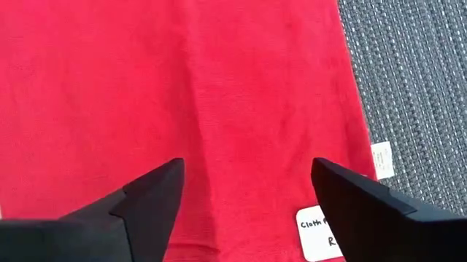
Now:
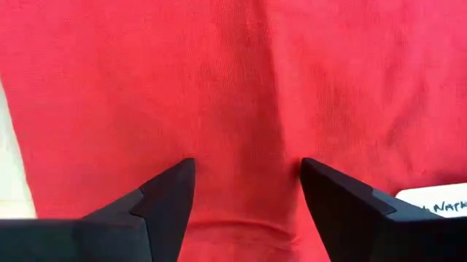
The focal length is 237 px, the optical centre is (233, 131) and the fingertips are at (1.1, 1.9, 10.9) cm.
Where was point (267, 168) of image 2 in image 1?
[198, 201]
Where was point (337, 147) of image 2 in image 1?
[252, 180]
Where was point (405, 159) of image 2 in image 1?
[300, 187]
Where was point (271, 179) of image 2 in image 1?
[202, 209]
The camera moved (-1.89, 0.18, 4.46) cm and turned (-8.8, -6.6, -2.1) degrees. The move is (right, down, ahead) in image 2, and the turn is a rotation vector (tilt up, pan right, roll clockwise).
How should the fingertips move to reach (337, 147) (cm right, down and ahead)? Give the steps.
Match in image 1: (252, 180)
Lens distortion: small
Without the rotation = (252, 180) rotated by (8.8, 6.6, 2.1) degrees = (278, 145)
Shift in x = 278 - 337 = -59 px
Pixels from centre = 278 - 233 = 45 px
Depth = (focal length * move right - pixels from centre * move ahead) / shift = (237 * (-1.89) - 45 * 4.46) / (-59) = (-447.93 - 200.7) / (-59) = -648.63 / (-59) = 11.0 cm
Right of the camera = (x - centre x) * depth / focal length = (337 - 233) * 11.0 / 237 = 4.8 cm
Down from the camera = (y - centre y) * depth / focal length = (147 - 131) * 11.0 / 237 = 0.7 cm
Offset = (right, down, depth) - fingertips = (4.8, 0.7, 11.0) - (1.1, 1.9, 10.9) = (3.7, -1.2, 0.1) cm
Between the fingers? maybe
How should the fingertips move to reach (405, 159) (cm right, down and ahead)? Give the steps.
Match in image 1: (300, 187)
Lens distortion: small
Without the rotation = (300, 187) rotated by (8.8, 6.6, 2.1) degrees = (327, 154)
Shift in x = 327 - 405 = -78 px
Pixels from centre = 327 - 233 = 94 px
Depth = (focal length * move right - pixels from centre * move ahead) / shift = (237 * (-1.89) - 94 * 4.46) / (-78) = (-447.93 - 419.24) / (-78) = -867.17 / (-78) = 11.1 cm
Right of the camera = (x - centre x) * depth / focal length = (405 - 233) * 11.1 / 237 = 8.1 cm
Down from the camera = (y - centre y) * depth / focal length = (159 - 131) * 11.1 / 237 = 1.3 cm
Offset = (right, down, depth) - fingertips = (8.1, 1.3, 11.1) - (1.1, 1.9, 10.9) = (7.0, -0.6, 0.2) cm
Between the fingers? no
